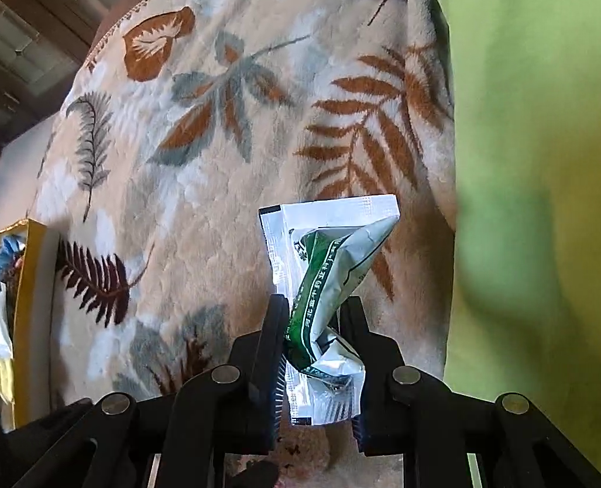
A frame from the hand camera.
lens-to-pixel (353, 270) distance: 10.3 centimetres
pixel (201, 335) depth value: 23.6 centimetres
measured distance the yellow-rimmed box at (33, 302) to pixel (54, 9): 129.5 centimetres
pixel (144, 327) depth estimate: 25.7 centimetres
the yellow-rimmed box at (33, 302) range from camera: 29.2 centimetres
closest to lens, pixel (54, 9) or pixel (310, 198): pixel (310, 198)
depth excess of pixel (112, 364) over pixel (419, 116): 6.6 centimetres
